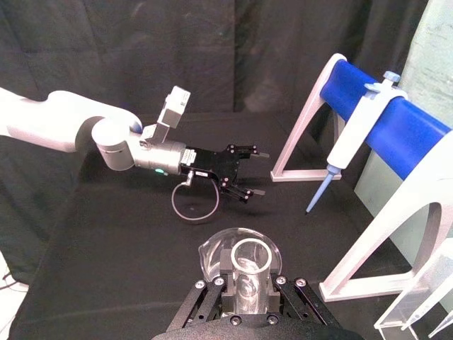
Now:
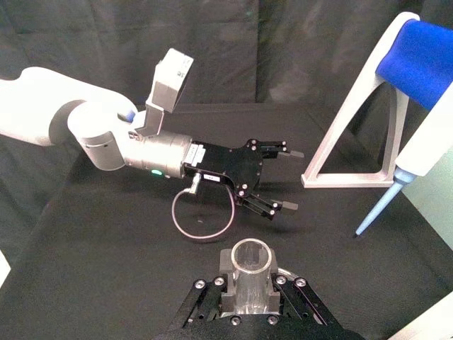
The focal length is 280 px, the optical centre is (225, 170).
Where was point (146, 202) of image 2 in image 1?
[147, 195]
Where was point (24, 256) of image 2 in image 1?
[55, 238]
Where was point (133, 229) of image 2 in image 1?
[139, 215]
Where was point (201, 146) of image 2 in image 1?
[193, 150]
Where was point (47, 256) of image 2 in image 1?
[74, 237]
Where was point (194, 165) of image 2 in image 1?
[188, 164]
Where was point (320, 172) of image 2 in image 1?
[284, 169]
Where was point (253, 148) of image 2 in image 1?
[232, 151]
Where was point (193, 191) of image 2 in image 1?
[188, 184]
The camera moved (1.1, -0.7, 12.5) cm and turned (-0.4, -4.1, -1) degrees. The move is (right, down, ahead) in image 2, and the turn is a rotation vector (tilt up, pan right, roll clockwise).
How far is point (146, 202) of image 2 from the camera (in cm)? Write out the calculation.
Same point in image 1: (147, 195)
Lens distortion: small
Without the rotation = (147, 195) rotated by (0.4, 4.1, 1) degrees = (168, 191)
Parallax in x = 168 - 146 = 22 px
Pixels from centre = 168 - 225 = -57 px
Depth = (focal length * move right - pixels from centre * move ahead) / parallax = (280 * 1.1 - (-57) * 12.5) / 22 = (308 - (-712.5)) / 22 = 1020.5 / 22 = 46.4 cm
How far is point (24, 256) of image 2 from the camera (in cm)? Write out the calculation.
Same point in image 1: (55, 238)
Lens distortion: small
Without the rotation = (55, 238) rotated by (0.4, 4.1, 1) degrees = (80, 231)
Parallax in x = 80 - 24 = 56 px
Pixels from centre = 80 - 225 = -145 px
Depth = (focal length * move right - pixels from centre * move ahead) / parallax = (280 * 1.1 - (-145) * 12.5) / 56 = (308 - (-1812.5)) / 56 = 2120.5 / 56 = 37.9 cm
